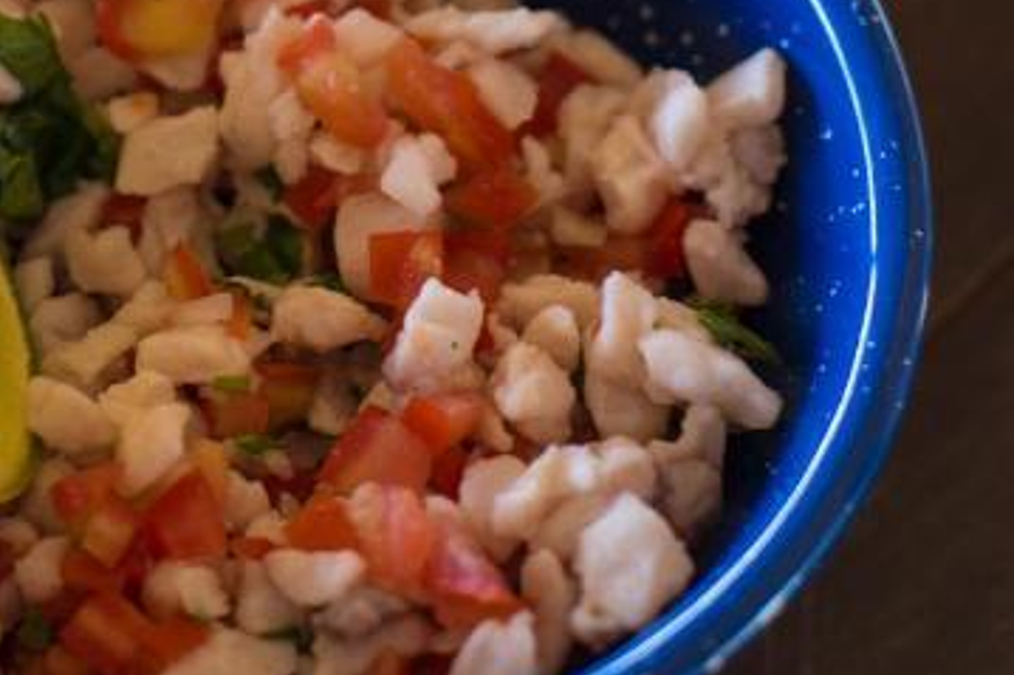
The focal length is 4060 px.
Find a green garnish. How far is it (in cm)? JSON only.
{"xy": [29, 125], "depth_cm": 43.8}
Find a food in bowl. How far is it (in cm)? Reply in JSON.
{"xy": [190, 278], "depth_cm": 42.8}
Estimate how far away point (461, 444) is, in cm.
41.1
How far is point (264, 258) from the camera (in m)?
0.432
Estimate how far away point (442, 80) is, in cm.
43.2
